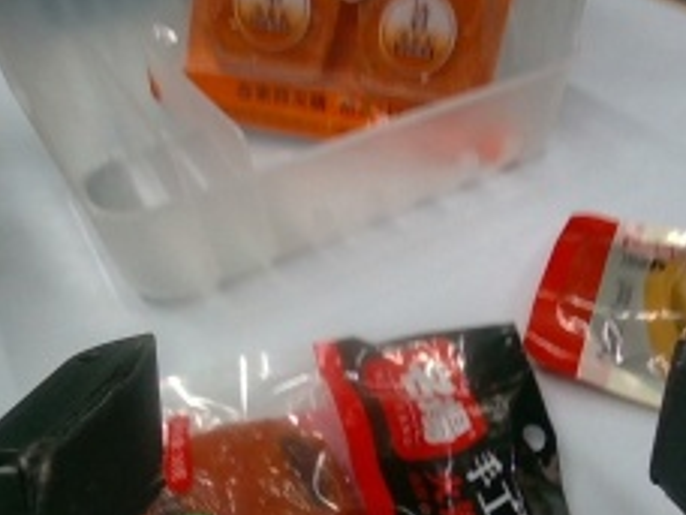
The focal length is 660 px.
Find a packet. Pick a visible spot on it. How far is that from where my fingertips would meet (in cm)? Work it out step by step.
Where the fingertips would meet: pixel (393, 383), depth ≈ 11.2 cm
Packet: pixel (317, 58), depth ≈ 31.1 cm
Ahead = object depth - fingertip depth = 31.1 - 11.2 = 19.9 cm
Right of the fingertips ≈ -2.0 cm
Down from the fingertips ≈ -14.3 cm
Distance = √(ahead² + right² + down²) = √(19.9² + (-2.0)² + (-14.3)²) = 24.6 cm
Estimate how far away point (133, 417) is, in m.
0.084
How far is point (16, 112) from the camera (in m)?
0.391
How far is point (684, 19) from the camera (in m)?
0.418
